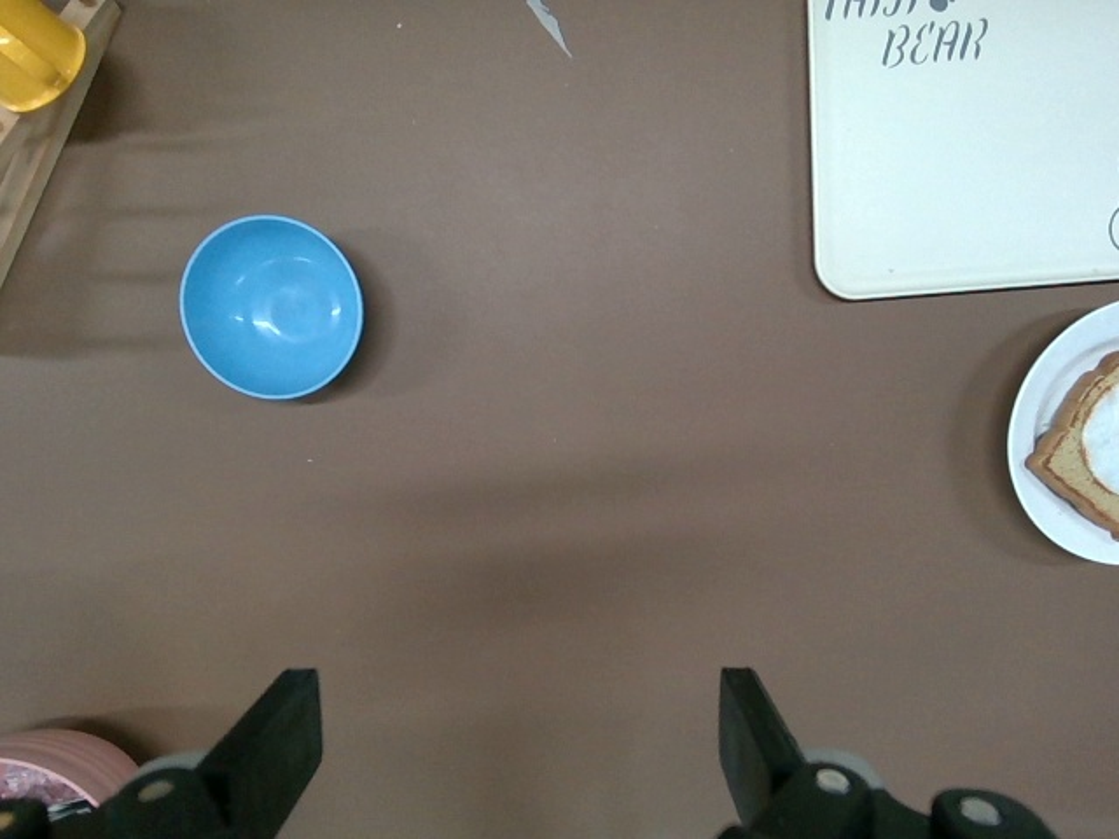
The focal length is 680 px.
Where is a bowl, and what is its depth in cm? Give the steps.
Location: (270, 298)
Edges: (271, 215), (271, 399)
Span in the image = 399 − 215 = 184 px
Real span ≈ 13.6 cm
Distance = focal length × real span ÷ span in the image = 680 × 13.6 ÷ 184 = 50.3 cm
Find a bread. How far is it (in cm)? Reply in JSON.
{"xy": [1074, 458], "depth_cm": 52.1}
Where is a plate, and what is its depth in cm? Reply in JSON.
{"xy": [1090, 339], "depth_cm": 53.4}
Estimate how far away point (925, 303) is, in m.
0.552
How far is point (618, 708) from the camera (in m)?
0.591
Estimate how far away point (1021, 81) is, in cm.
53.0
